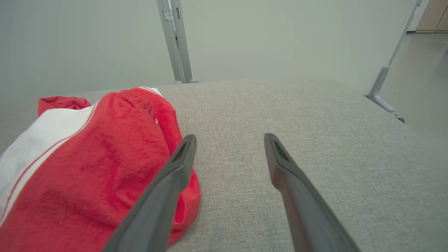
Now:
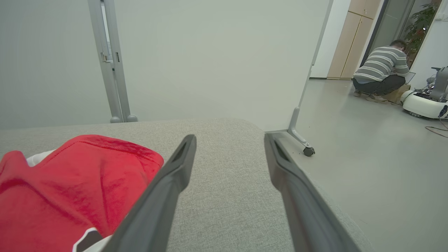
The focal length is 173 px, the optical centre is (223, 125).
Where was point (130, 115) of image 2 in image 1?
[192, 79]
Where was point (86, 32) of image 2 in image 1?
out of view
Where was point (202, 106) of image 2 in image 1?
[267, 66]
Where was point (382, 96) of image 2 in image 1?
out of view
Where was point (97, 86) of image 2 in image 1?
[159, 48]
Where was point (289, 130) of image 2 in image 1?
[370, 96]
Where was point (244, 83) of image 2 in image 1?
[320, 34]
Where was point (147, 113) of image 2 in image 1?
[208, 76]
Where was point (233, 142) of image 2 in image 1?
[327, 102]
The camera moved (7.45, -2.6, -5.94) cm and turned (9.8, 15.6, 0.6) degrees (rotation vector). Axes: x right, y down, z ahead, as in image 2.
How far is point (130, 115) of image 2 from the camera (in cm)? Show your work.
In image 1: (192, 79)
Lens distortion: small
Corrected for the turn = (192, 79) rotated by (-9.8, -15.6, -0.6) degrees = (141, 108)
Parallax in x = 141 - 130 = 11 px
Pixels from centre = 141 - 223 = -82 px
Depth = (focal length × move right - pixels from centre × move ahead) / parallax = (173 × 7.45 - (-82) × (-5.94)) / 11 = (1288.85 - 487.08) / 11 = 801.77 / 11 = 72.9 cm
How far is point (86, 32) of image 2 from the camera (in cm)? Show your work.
In image 1: out of view, so can't triangulate
Depth ≈ 53.8 cm
